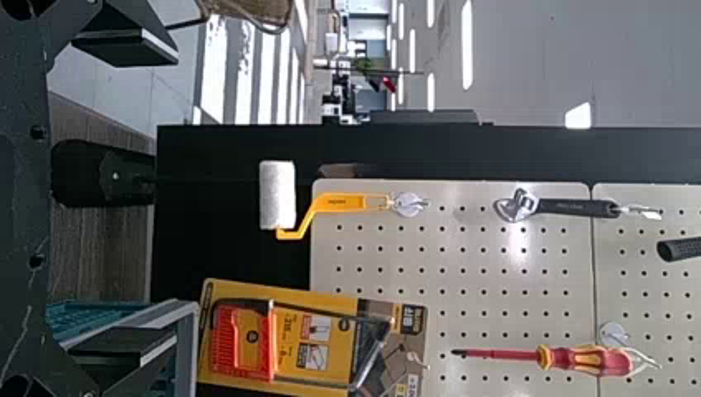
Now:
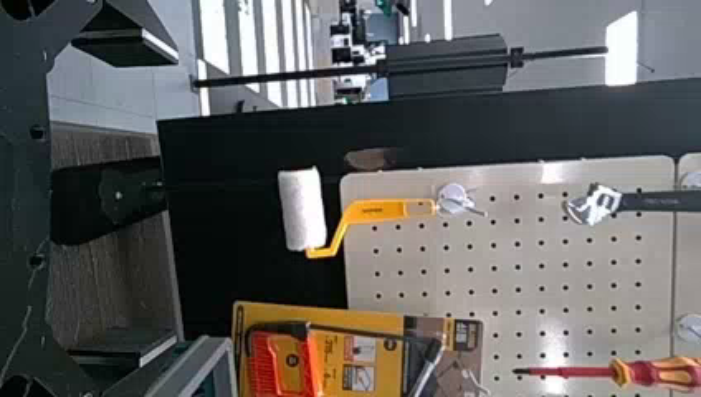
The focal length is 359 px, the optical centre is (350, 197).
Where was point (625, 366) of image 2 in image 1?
[547, 350]
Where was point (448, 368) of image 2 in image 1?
[395, 350]
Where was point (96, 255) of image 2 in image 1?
[85, 222]
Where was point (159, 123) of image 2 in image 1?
[159, 127]
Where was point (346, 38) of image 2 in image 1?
[336, 108]
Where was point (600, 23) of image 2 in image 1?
[560, 110]
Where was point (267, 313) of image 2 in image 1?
[233, 290]
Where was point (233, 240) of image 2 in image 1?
[211, 236]
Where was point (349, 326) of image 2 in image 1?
[308, 305]
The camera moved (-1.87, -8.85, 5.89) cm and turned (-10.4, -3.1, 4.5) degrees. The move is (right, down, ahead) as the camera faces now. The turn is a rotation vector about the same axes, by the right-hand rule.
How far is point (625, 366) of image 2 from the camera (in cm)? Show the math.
Same point in image 1: (547, 350)
Lens distortion: small
With the camera's turn undone = (547, 350) rotated by (10.4, 3.1, -4.5) degrees = (570, 265)
Disparity in y = 265 - 366 = -101 px
Pixels from centre = 265 - 197 = 68 px
Depth = (focal length · move down - pixels from centre · move ahead) / disparity = (359 · (-8.85) - 68 · 5.89) / (-101) = (-3177.15 - 400.52) / (-101) = -3577.67 / (-101) = 35.4 cm
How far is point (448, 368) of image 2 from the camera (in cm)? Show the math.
Same point in image 1: (395, 350)
Lens distortion: small
With the camera's turn undone = (395, 350) rotated by (10.4, 3.1, -4.5) degrees = (421, 274)
Disparity in y = 274 - 368 = -94 px
Pixels from centre = 274 - 197 = 77 px
Depth = (focal length · move down - pixels from centre · move ahead) / disparity = (359 · (-8.85) - 77 · 5.89) / (-94) = (-3177.15 - 453.53) / (-94) = -3630.68 / (-94) = 38.6 cm
